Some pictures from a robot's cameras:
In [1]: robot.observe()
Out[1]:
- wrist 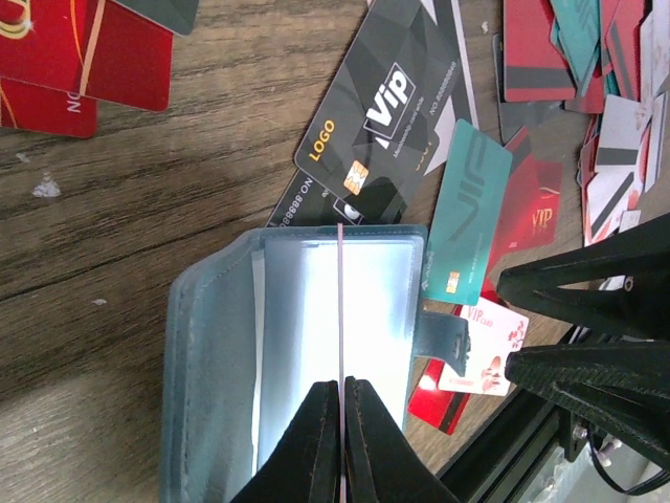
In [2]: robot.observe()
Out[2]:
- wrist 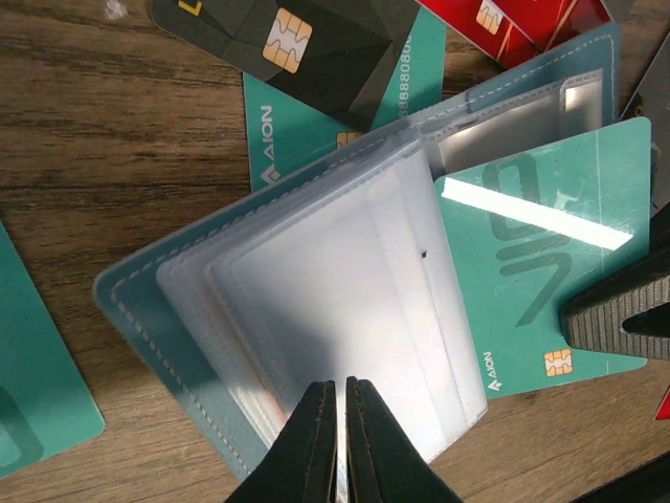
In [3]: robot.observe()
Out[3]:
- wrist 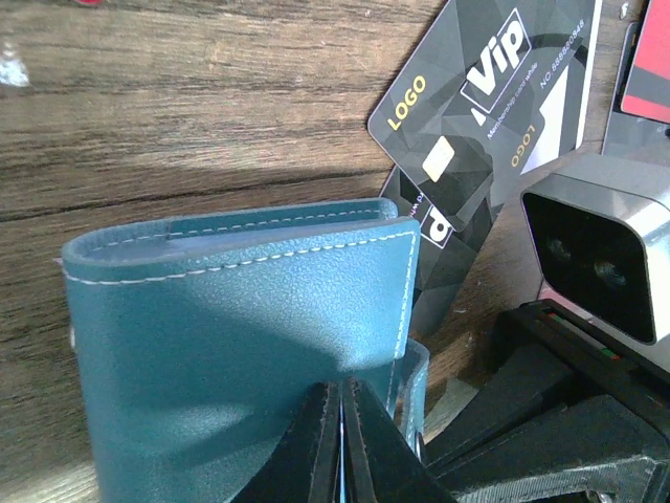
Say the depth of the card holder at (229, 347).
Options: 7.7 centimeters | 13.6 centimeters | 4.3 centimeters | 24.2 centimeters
7.7 centimeters
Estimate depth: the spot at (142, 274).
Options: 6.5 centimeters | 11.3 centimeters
6.5 centimeters
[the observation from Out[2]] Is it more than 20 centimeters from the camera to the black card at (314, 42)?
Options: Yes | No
No
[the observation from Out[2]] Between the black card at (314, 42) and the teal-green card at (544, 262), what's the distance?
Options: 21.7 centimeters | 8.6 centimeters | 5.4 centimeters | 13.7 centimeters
8.6 centimeters
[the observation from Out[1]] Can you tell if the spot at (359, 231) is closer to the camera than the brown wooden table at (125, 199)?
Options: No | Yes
No
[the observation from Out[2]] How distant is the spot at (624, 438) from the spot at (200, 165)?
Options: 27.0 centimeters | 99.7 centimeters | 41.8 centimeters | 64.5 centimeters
27.0 centimeters
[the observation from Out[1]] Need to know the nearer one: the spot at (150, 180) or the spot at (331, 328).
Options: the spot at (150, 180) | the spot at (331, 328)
the spot at (150, 180)
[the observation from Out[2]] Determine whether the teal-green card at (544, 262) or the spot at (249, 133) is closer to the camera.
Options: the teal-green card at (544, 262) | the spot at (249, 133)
the spot at (249, 133)
